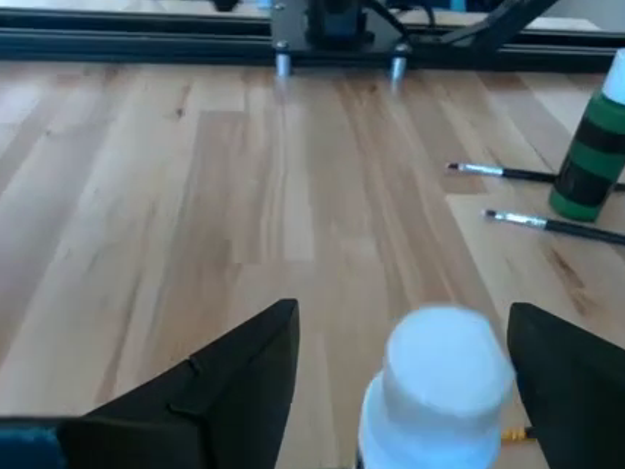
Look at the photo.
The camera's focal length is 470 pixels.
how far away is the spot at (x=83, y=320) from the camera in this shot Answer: 22.5 cm
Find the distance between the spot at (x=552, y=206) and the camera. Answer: 29.2 cm
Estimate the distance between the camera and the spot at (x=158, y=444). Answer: 4.9 cm
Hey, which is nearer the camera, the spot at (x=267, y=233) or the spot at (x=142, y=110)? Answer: the spot at (x=267, y=233)
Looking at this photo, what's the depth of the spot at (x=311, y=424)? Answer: 18.6 cm
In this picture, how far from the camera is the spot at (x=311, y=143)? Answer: 34.7 cm
